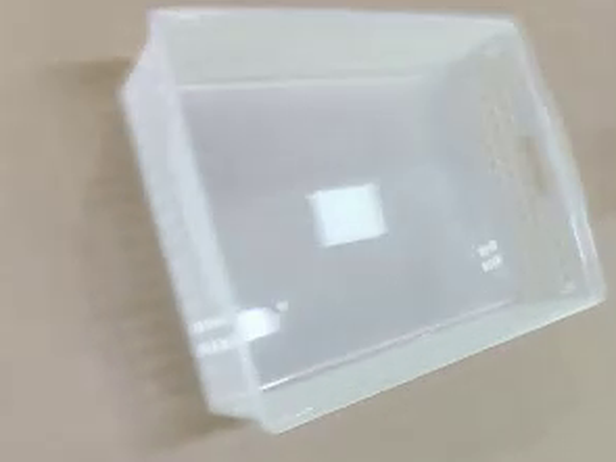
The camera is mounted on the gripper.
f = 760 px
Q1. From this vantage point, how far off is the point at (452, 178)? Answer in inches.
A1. 21.9 inches

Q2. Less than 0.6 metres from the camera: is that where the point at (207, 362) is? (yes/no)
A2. yes

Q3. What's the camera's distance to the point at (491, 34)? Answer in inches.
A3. 20.6 inches

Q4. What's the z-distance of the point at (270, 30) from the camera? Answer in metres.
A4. 0.412 metres

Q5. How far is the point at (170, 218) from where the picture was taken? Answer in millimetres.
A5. 387 millimetres

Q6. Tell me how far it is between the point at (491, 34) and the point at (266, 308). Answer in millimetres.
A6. 256 millimetres

